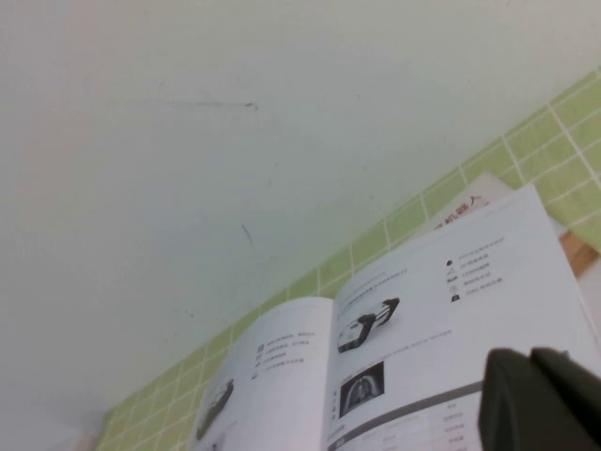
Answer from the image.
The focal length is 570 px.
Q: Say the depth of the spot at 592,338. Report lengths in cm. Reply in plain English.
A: It's roughly 34.4 cm from the lens.
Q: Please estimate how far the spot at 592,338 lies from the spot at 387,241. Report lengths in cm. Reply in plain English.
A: About 27.5 cm, straight-line.
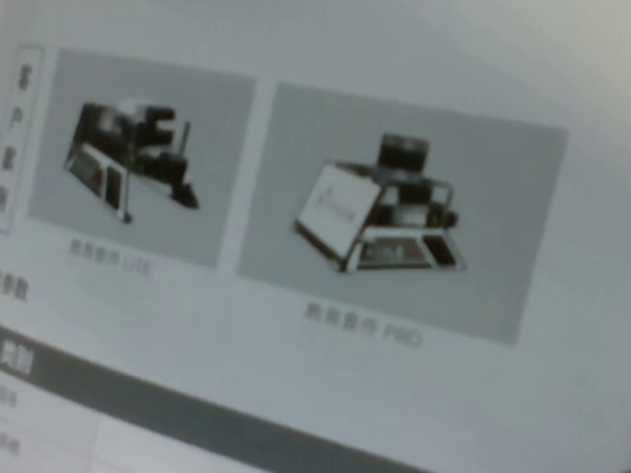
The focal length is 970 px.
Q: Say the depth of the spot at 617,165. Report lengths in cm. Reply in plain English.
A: It's roughly 12.6 cm from the lens.
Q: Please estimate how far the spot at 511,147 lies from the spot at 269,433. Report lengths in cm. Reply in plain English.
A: About 5.4 cm, straight-line.
